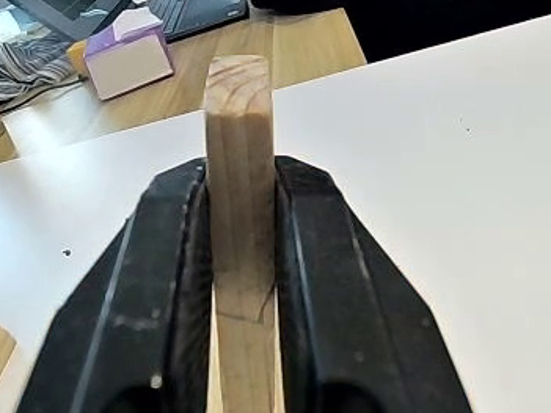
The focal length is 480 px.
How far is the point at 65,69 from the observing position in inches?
28.38

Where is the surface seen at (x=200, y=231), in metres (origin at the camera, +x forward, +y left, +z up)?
(0.079, 0.013, -0.004)

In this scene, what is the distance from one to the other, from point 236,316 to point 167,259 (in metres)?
0.038

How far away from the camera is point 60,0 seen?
0.799m

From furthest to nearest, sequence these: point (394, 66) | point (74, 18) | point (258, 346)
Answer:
point (74, 18)
point (394, 66)
point (258, 346)

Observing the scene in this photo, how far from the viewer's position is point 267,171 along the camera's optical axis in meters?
0.086

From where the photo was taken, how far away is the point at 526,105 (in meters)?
0.322

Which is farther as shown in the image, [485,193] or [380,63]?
[380,63]

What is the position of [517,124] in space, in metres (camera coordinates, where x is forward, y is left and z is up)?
(0.309, -0.150, 0.052)

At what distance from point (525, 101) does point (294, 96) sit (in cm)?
17.7

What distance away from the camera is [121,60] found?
555 millimetres

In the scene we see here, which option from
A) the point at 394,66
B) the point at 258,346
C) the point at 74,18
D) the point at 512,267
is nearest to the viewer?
the point at 258,346

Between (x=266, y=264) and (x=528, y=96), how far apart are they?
0.990 ft

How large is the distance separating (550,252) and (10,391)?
0.264 metres

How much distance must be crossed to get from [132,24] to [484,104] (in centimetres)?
45.1

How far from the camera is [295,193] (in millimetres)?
82

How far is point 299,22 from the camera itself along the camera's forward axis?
61.3 cm

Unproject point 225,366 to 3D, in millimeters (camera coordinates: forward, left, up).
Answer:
(108, 11, -35)

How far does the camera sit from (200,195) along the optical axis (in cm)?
8.3

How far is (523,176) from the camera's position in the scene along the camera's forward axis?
272 millimetres

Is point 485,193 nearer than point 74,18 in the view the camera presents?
Yes

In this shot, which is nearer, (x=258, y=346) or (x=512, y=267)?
(x=258, y=346)

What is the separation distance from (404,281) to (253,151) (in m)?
0.033
